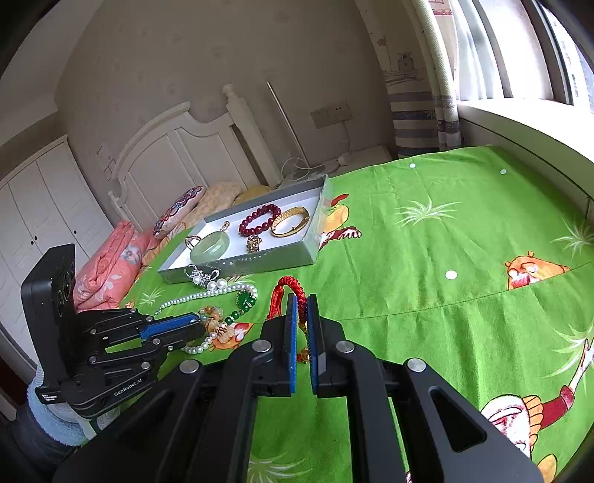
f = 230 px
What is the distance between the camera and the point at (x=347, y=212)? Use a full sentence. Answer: The range from the camera to the point at (x=347, y=212) is 29.3 cm.
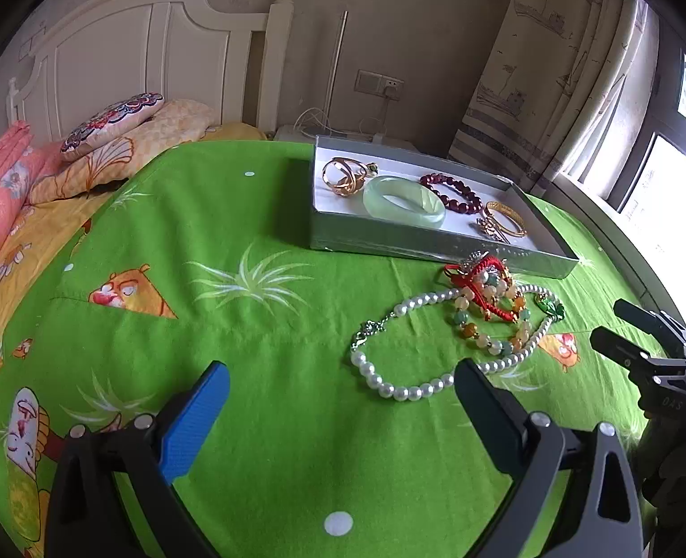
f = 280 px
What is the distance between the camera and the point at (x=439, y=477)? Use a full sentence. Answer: The range from the camera to the point at (x=439, y=477) is 10.1 cm.
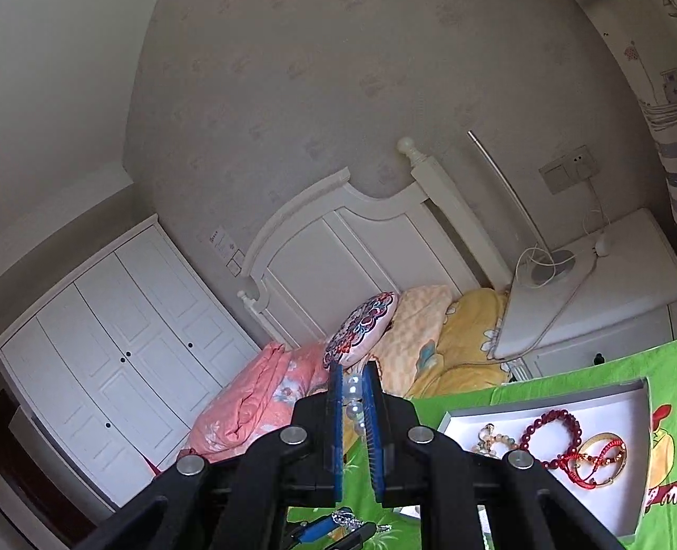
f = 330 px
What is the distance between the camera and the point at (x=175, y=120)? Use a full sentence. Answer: The range from the camera to the point at (x=175, y=120) is 154.8 cm.
